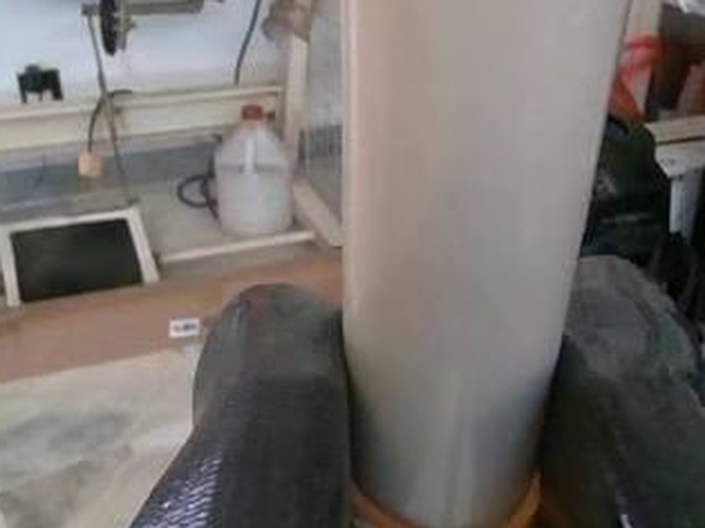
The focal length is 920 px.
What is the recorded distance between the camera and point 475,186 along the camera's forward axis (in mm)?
72

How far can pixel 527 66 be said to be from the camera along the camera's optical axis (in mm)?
68

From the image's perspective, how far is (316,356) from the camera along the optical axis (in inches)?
3.48

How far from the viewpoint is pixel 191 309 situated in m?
1.432

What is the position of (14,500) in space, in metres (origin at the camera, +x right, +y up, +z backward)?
(-0.428, -0.300, -1.166)

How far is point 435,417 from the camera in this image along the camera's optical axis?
8.1 centimetres

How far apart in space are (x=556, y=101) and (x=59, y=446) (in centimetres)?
127.9

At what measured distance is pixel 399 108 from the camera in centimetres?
7.0

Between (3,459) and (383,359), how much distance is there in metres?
1.266

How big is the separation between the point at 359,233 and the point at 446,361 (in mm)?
14

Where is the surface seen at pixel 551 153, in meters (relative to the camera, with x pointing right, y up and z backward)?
(0.016, 0.009, -0.074)

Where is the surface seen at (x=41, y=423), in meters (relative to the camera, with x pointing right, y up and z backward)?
(-0.437, -0.225, -1.294)

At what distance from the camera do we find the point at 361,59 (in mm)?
69

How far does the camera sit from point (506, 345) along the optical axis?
77 millimetres

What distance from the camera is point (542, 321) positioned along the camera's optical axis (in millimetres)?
81

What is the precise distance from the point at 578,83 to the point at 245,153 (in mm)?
1618
